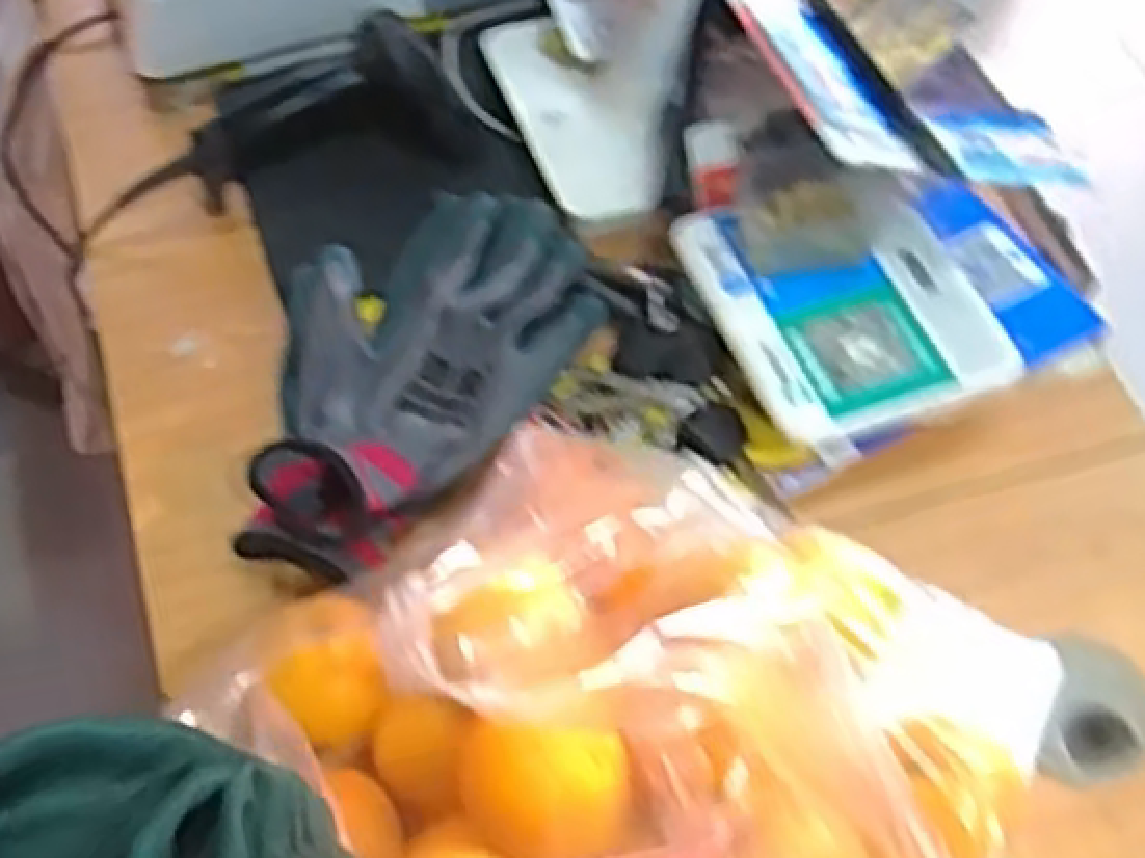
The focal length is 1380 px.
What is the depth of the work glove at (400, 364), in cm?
66.2
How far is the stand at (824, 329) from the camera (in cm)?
65.8
